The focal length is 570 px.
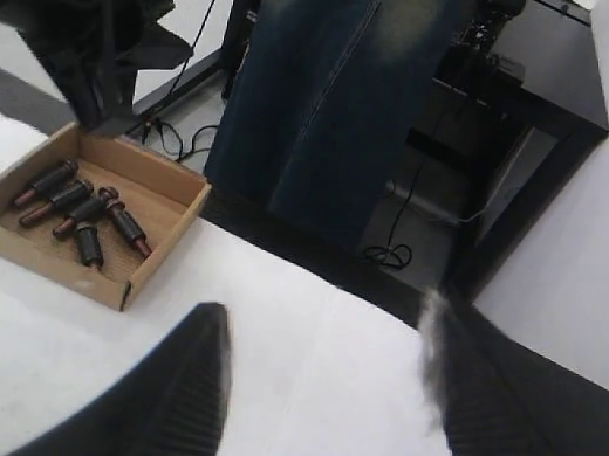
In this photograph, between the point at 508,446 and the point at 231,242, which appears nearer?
the point at 508,446

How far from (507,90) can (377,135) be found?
30.1cm

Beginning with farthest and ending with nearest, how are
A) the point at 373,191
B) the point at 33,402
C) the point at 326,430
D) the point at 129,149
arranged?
the point at 373,191
the point at 129,149
the point at 326,430
the point at 33,402

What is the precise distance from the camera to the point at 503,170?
1.982 meters

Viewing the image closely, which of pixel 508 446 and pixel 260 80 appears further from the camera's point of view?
pixel 260 80

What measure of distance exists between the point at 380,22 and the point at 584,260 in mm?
569

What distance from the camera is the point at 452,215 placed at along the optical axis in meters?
2.014

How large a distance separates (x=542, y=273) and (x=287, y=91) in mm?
650

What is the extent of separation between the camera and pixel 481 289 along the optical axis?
61.62 inches

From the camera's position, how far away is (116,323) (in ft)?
1.624

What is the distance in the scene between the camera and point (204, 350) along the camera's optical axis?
3.94 inches

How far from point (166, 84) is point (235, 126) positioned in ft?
2.477

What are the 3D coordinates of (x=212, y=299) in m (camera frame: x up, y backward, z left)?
(-0.066, -0.543, 0.085)

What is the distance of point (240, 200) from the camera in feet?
2.138

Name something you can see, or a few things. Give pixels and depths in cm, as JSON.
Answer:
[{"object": "box", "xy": [54, 262], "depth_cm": 48.4}]

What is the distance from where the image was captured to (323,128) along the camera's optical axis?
118.5 cm

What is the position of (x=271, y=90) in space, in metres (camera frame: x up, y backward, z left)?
(0.282, -1.162, 0.069)

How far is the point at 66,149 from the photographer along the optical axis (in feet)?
1.925
